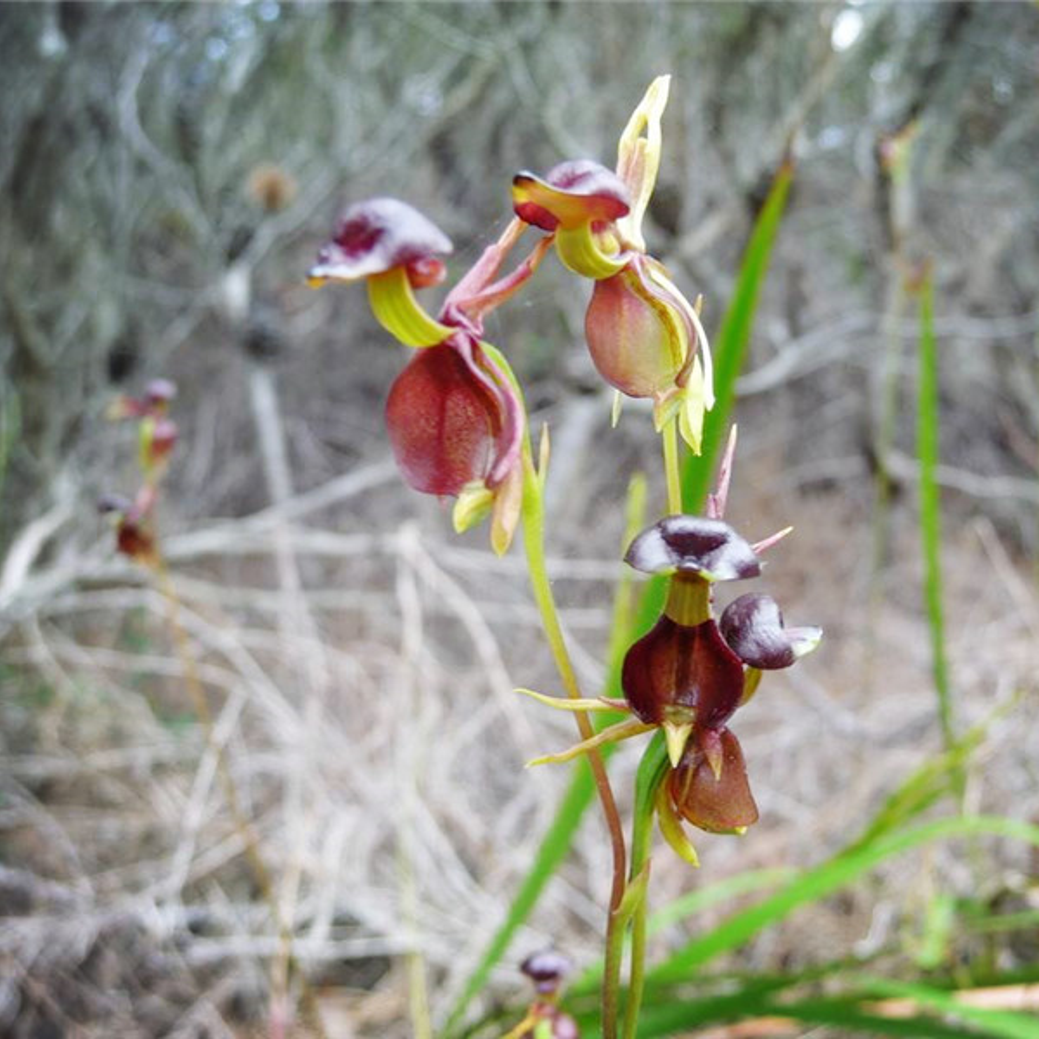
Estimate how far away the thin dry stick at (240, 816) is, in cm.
15.0
